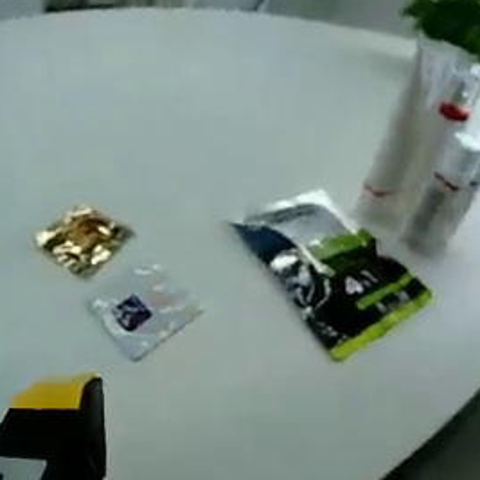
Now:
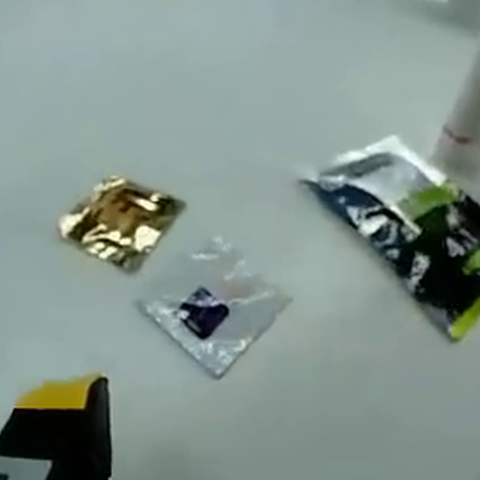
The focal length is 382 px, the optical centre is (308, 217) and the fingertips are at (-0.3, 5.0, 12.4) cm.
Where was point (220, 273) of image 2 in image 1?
[151, 285]
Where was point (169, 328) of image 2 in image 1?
[106, 321]
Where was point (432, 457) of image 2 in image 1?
[299, 452]
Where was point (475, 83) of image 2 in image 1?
[390, 142]
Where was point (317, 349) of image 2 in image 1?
[216, 351]
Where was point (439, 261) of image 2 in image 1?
[336, 296]
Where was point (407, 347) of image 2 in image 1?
[292, 361]
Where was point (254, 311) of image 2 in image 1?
[171, 317]
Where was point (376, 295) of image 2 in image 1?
[275, 318]
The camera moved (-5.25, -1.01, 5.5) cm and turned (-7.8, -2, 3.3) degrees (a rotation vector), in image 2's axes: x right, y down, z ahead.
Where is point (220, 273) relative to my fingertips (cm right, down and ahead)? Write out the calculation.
In image 1: (151, 285)
Lens distortion: too large to triangulate
Depth ~ 21.0 cm
Right of the camera ~ -5.0 cm
Down from the camera ~ 3.2 cm
Offset = (right, down, depth) - fingertips = (-5.0, 3.2, 21.0) - (-0.3, 5.0, 12.4) = (-4.7, -1.8, 8.6) cm
Between the fingers? no
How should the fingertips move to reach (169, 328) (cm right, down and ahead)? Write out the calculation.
In image 1: (106, 321)
Lens distortion: too large to triangulate
Depth ~ 18.0 cm
Right of the camera ~ -7.1 cm
Down from the camera ~ 5.7 cm
Offset = (right, down, depth) - fingertips = (-7.1, 5.7, 18.0) - (-0.3, 5.0, 12.4) = (-6.8, 0.7, 5.6) cm
Between the fingers? no
